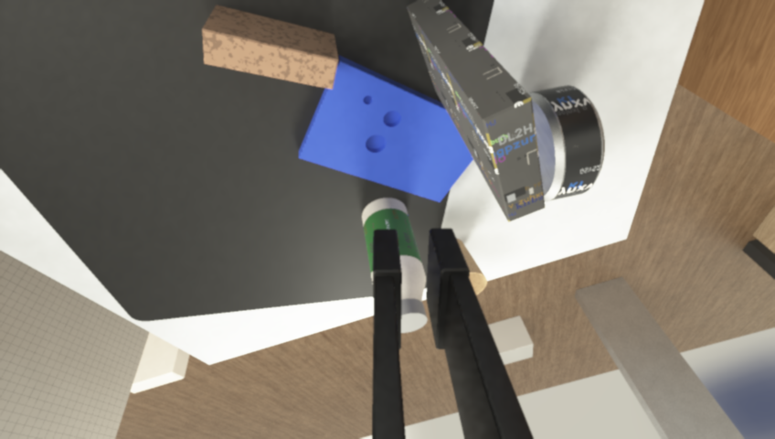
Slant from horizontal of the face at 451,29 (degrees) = 90
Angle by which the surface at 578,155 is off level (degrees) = 27
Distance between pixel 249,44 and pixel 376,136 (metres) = 0.12
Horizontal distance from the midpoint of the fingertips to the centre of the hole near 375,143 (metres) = 0.08
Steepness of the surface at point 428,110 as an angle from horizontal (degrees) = 0
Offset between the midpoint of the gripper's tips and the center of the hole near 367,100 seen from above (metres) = 0.04
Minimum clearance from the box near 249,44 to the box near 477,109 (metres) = 0.05
